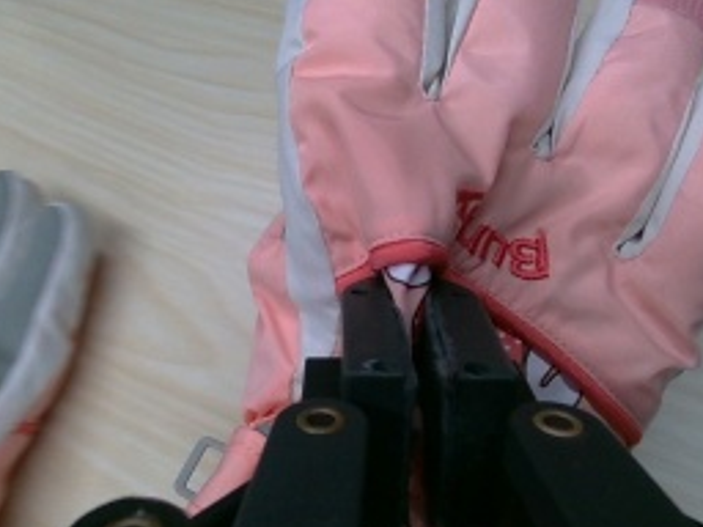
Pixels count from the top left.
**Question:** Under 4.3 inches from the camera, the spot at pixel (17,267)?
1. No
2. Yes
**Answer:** 1.

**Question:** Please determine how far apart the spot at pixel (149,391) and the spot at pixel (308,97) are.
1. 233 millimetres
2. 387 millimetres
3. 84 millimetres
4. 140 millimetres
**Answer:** 4.

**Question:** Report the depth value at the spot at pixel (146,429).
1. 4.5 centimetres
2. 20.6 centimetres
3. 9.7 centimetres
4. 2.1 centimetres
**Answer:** 2.

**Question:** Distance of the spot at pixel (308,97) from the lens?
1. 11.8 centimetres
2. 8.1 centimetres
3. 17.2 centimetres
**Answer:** 1.

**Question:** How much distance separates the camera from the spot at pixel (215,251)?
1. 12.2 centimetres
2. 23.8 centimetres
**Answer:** 2.

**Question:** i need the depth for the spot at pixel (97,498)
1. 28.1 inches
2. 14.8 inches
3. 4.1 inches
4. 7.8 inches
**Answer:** 4.

